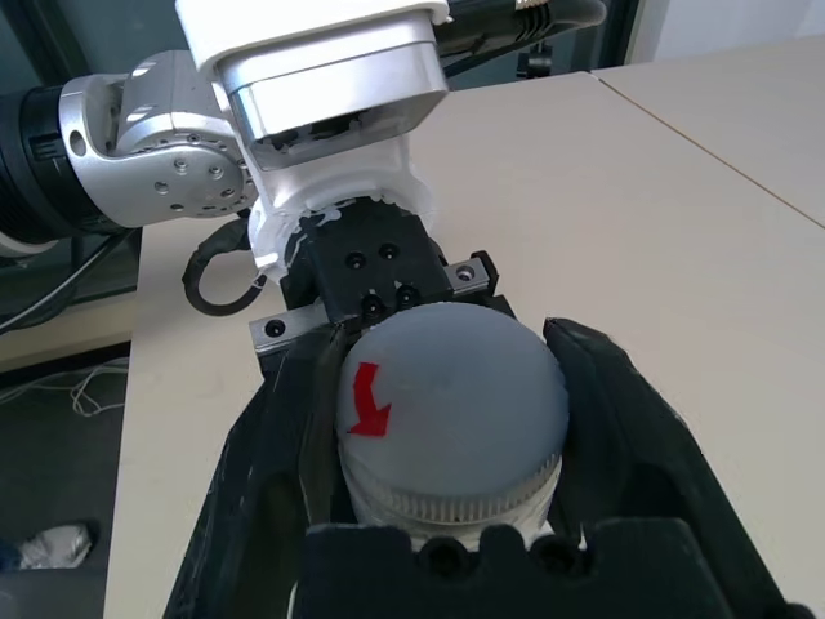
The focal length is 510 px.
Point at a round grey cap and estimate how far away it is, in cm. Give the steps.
Position in the image: (450, 388)
Edge pixels: (337, 420), (566, 430)
Size in the image = sqrt((566 - 337)**2 + (430 - 420)**2) = 229 px
Actual size ~ 4.6 cm
Distance from the camera = focal length * actual size / size in the image = 510 * 4.6 / 229 = 10.2 cm
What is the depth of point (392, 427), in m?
0.100
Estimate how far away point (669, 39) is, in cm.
154.6
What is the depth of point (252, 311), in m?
0.424
